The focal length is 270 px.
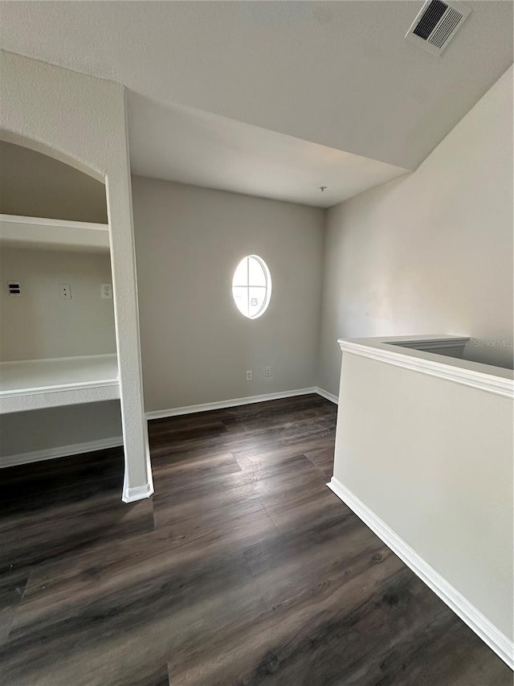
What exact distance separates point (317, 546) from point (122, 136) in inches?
97.0

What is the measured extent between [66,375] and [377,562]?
7.04 ft

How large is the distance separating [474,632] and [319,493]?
3.00ft

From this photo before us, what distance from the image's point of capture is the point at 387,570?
138cm

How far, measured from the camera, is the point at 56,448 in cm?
222

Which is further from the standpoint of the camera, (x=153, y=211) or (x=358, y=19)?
(x=153, y=211)

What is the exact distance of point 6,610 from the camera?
1172 millimetres

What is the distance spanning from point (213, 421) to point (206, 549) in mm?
1517

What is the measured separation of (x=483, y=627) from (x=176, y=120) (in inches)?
119

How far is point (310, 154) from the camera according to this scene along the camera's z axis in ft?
6.86

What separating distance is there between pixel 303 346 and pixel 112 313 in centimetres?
231

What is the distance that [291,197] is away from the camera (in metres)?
3.07

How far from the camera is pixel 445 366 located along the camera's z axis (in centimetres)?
121

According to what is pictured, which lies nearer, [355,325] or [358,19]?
[358,19]

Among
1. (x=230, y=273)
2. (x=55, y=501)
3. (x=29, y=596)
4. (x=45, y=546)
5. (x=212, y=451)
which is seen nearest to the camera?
(x=29, y=596)

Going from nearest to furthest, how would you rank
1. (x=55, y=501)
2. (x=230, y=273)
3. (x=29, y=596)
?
(x=29, y=596)
(x=55, y=501)
(x=230, y=273)

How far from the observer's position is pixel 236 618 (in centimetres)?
116

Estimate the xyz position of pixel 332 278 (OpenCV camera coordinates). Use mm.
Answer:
(964, -816, 3445)

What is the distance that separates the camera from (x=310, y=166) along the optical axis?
2.32 metres

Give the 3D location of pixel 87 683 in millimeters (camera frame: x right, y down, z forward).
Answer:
(-594, 1196, 953)

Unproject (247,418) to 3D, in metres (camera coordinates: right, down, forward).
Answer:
(-0.10, 0.84, 3.01)

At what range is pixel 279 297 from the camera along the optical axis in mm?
3383
